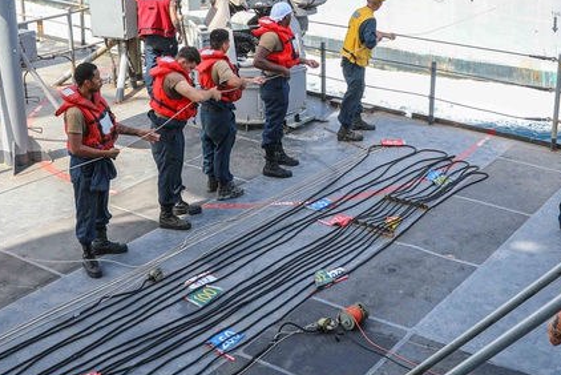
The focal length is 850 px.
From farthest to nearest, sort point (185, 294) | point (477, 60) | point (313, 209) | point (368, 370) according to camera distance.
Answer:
point (477, 60) → point (313, 209) → point (185, 294) → point (368, 370)

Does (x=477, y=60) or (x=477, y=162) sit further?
(x=477, y=60)

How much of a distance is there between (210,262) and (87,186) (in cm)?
110

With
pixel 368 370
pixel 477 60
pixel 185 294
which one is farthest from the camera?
pixel 477 60

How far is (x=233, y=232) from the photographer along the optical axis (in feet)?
23.8

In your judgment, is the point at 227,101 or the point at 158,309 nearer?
the point at 158,309

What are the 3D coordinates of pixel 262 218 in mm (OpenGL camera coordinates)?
(-145, -259, -7487)

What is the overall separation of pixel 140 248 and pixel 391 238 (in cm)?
203

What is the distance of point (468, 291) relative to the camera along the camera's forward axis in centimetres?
620

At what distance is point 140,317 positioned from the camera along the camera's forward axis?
6.06 meters

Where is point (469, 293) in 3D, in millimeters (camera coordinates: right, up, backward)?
(1371, -756, -6181)

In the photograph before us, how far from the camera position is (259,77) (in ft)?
28.3

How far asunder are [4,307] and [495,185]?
4.34 metres

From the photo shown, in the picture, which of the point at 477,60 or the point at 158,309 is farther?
the point at 477,60

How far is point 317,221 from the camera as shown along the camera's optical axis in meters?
7.41

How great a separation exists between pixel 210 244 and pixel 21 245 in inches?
59.2

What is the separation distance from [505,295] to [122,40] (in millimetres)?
6150

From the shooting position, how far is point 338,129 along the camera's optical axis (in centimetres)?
949

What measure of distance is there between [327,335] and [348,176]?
110 inches

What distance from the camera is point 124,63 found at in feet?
34.1

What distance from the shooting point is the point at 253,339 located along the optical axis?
578cm

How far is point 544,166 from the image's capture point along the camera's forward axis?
27.2 feet

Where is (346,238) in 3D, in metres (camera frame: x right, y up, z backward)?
(0.55, -0.41, -7.08)
